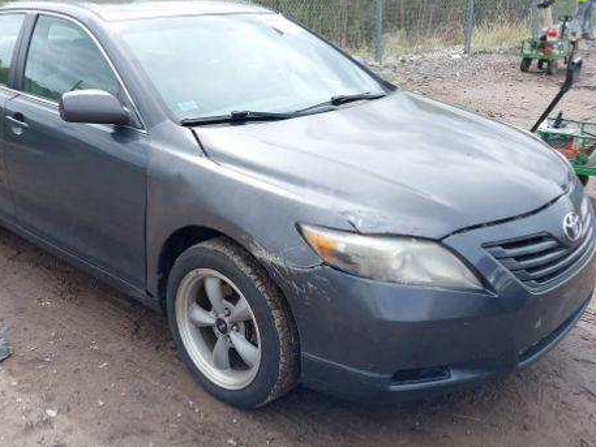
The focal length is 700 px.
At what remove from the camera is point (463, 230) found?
258 cm

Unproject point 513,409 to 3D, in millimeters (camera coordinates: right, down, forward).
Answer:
(947, 822, 3139)

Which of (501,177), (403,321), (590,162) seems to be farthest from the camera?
(590,162)

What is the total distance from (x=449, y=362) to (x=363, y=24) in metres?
12.5

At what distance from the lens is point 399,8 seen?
14.9 metres

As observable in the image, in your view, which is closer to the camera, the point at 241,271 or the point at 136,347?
the point at 241,271

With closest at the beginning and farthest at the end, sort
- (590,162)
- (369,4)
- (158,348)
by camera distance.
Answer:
(158,348), (590,162), (369,4)

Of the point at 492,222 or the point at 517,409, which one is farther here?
the point at 517,409

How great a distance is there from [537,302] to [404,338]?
1.86 feet

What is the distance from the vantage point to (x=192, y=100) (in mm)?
3242

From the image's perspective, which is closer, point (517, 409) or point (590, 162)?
point (517, 409)

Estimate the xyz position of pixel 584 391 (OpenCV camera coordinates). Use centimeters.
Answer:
(132, 78, 330)

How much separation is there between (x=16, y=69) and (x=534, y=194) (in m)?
2.85

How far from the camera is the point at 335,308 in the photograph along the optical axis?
2.52m

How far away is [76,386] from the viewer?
10.5 feet

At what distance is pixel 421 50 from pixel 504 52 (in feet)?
6.64

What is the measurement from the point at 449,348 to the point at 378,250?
44cm

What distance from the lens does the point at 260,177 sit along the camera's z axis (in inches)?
109

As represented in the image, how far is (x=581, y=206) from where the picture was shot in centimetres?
318

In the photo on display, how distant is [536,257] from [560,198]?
397 millimetres

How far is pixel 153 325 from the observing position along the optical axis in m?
3.75

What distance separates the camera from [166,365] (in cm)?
339

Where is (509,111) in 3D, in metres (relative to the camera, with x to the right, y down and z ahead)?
(2.89, -1.54, 9.70)
